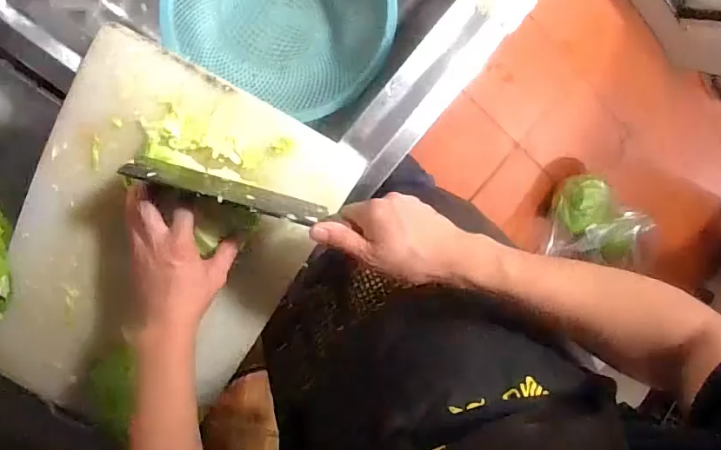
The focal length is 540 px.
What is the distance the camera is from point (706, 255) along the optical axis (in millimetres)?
1563

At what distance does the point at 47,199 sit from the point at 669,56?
5.099 feet

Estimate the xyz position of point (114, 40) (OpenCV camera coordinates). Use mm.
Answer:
(-259, -198, 502)

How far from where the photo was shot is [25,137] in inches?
20.85

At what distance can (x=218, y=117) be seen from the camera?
549 millimetres

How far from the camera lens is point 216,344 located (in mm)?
636

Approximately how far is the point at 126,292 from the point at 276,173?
226mm

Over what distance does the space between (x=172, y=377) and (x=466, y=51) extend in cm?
47.3

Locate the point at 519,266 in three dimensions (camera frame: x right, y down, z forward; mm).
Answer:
(131, 34, 427)

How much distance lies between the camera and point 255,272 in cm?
61.6

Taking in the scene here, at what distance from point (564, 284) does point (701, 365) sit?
0.134m

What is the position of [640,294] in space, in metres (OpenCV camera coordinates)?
(0.222, 0.055, 0.379)

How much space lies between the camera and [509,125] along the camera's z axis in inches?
52.58

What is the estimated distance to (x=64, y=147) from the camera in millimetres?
520

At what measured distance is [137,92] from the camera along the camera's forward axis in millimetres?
526

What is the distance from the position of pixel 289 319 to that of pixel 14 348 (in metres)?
0.369

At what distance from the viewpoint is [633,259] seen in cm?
135.6

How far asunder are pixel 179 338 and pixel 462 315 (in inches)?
10.19

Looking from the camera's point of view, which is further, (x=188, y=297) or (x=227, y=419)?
(x=227, y=419)
